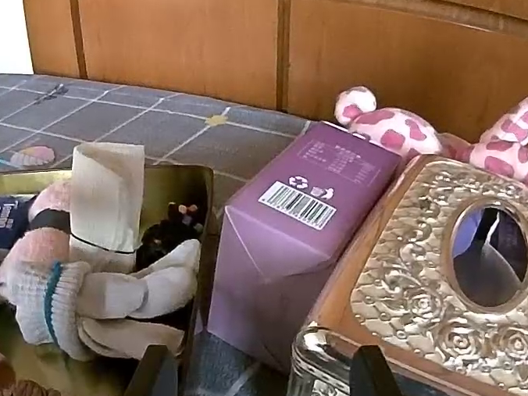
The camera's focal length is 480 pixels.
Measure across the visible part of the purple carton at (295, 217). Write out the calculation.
Actual size ≈ 15.1 cm
Edge pixels: (225, 341), (345, 130)
Size in the image = √((345 - 225)² + (341 - 130)²) = 243 px
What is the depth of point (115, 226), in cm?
29.2
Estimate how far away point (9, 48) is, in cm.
169.6
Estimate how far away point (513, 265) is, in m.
0.199
